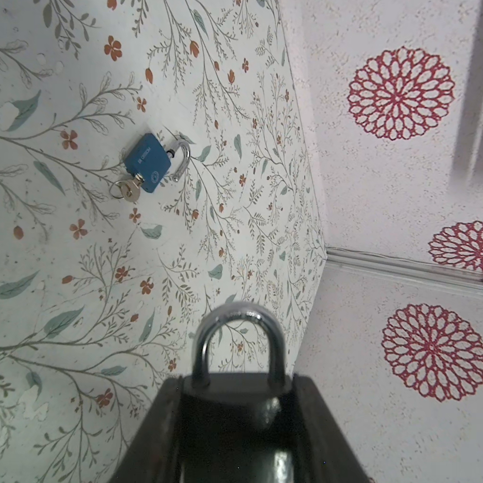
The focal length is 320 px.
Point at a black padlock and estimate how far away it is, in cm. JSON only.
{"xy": [237, 408], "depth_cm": 7.9}
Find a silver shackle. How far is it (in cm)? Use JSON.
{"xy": [241, 309], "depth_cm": 9.3}
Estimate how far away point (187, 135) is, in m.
0.339
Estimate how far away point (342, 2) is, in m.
0.501
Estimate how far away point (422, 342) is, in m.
0.738
